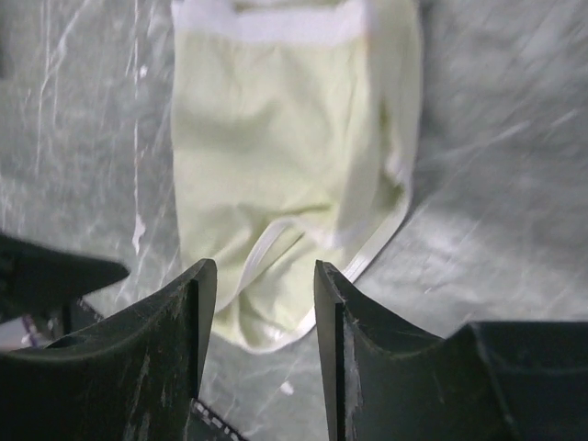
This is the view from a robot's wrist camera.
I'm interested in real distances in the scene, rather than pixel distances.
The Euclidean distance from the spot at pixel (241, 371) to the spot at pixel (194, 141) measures 16.9 cm.
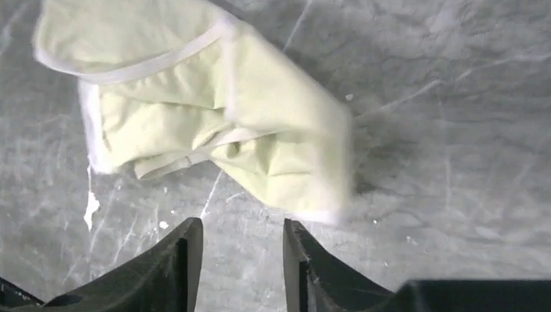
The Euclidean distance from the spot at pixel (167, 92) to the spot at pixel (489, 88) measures 17.3 cm.
